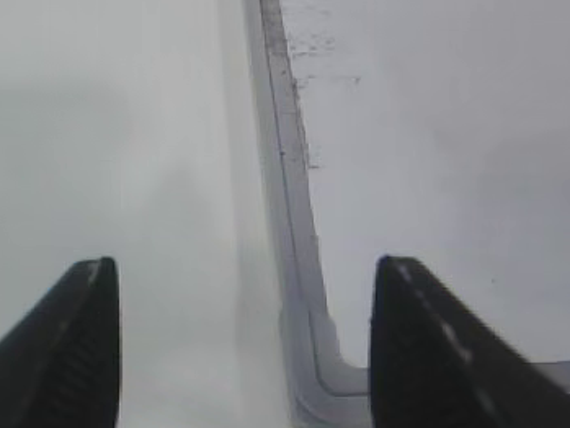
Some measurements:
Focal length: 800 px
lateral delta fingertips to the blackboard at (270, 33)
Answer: 1.6 centimeters right
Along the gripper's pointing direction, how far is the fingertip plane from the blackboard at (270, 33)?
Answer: about 29.4 centimeters
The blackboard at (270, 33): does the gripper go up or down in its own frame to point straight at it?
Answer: down
